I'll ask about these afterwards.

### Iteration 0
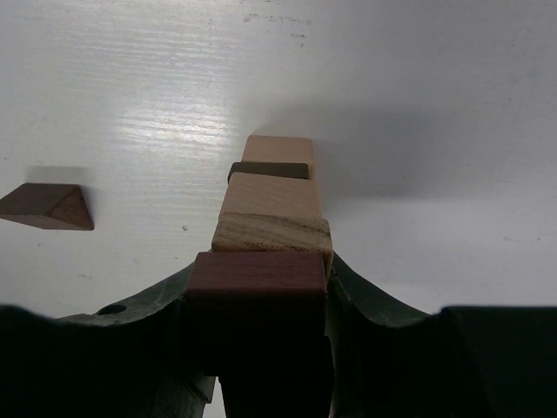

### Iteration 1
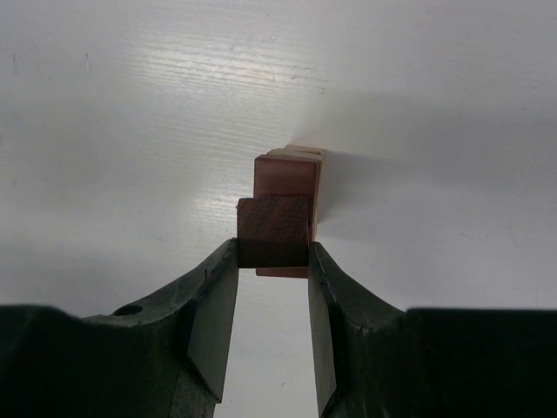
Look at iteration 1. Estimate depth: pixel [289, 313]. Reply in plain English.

That's 30.2 centimeters.

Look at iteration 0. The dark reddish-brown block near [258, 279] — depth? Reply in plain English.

7.9 centimeters, roughly.

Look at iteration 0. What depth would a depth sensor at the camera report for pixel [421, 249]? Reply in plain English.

About 19.3 centimeters from the camera.

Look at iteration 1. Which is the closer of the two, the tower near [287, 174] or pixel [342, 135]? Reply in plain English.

Should be the tower near [287, 174].

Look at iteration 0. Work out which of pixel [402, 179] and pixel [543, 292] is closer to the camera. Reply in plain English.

Pixel [402, 179] is the nearer one.

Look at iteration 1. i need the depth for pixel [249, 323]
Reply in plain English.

It's about 31.1 centimeters away.

